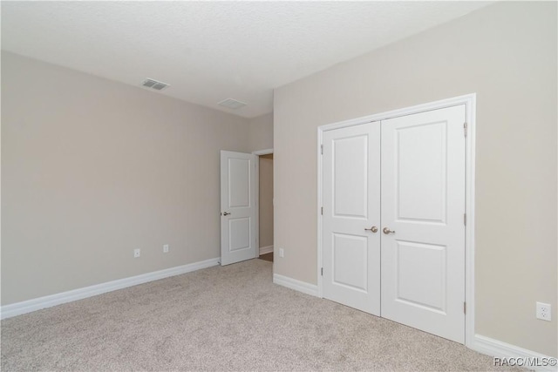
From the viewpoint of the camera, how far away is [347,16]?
2234 millimetres

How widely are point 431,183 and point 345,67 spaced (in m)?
1.59

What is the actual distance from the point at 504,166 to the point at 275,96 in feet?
8.96

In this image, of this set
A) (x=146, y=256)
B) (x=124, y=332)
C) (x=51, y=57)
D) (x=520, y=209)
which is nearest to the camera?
(x=520, y=209)

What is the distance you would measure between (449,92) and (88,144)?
4.02 metres

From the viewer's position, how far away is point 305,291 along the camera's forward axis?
3361 mm

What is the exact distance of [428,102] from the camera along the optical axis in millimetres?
2410

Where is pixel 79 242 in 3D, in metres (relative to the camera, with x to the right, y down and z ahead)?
(-2.45, 0.70, 3.27)

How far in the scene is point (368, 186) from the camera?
111 inches

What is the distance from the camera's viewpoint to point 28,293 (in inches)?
114

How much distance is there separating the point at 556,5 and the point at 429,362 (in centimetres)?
270

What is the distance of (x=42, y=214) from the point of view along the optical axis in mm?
2998

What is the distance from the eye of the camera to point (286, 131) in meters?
3.65

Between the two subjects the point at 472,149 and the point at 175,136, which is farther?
the point at 175,136

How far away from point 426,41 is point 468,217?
5.31 ft

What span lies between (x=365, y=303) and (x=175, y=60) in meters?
3.38

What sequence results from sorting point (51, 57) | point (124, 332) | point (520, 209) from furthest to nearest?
point (51, 57) > point (124, 332) > point (520, 209)

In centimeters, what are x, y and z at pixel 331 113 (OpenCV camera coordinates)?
(62, -86, 314)

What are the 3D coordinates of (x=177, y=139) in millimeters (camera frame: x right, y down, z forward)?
(-1624, -739, 4246)

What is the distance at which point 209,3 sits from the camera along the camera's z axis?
6.77 ft

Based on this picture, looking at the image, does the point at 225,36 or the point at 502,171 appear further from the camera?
the point at 225,36

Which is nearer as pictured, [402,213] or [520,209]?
[520,209]

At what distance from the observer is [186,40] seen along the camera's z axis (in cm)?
258
